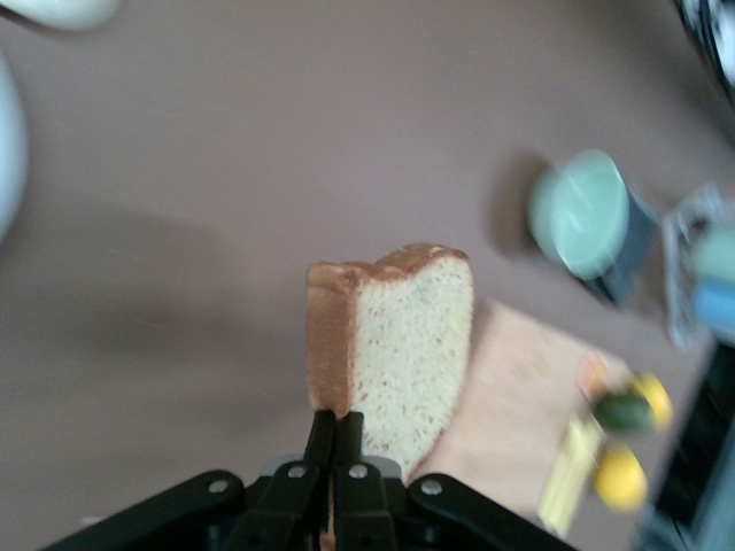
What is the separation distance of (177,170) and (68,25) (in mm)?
98

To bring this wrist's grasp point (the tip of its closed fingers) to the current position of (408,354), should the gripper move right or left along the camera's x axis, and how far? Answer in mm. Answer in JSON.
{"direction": "right", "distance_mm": 26}

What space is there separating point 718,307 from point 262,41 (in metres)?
0.69

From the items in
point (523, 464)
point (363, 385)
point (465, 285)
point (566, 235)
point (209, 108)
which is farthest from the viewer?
point (523, 464)

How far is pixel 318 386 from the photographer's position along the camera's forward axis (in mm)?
155

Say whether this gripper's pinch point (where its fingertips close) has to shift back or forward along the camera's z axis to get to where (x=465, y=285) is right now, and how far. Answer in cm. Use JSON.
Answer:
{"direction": "forward", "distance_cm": 4.9}

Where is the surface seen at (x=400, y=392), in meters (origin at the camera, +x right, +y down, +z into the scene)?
(0.012, 0.046, 0.178)

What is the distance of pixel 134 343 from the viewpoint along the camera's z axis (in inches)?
12.36

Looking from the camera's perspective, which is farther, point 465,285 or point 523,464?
point 523,464

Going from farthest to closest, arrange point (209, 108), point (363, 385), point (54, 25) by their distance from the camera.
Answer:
point (209, 108) → point (54, 25) → point (363, 385)

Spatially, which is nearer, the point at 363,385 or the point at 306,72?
the point at 363,385

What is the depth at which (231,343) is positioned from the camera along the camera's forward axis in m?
0.35

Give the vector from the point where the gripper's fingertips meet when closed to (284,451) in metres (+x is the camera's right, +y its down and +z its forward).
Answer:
(-0.066, 0.096, 0.231)

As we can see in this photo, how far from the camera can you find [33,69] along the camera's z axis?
0.842 ft

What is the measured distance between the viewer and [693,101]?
2.057 feet

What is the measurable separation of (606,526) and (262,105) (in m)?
0.85

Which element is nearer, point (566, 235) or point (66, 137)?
point (66, 137)

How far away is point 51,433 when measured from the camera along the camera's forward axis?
29.8 cm

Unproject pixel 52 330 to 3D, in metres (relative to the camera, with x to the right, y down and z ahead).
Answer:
(-0.207, 0.034, 0.287)

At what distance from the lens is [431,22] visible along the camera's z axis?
38.5cm

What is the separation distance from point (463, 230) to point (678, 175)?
1.378 feet

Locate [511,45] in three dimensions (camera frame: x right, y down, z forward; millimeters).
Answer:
(140, -230, 437)

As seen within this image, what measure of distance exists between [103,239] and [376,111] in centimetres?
23.0

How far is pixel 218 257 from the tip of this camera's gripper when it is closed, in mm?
211

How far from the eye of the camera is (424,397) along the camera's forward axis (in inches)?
7.72

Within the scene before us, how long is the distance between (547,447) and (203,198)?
1.724ft

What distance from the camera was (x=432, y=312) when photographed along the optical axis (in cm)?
18.9
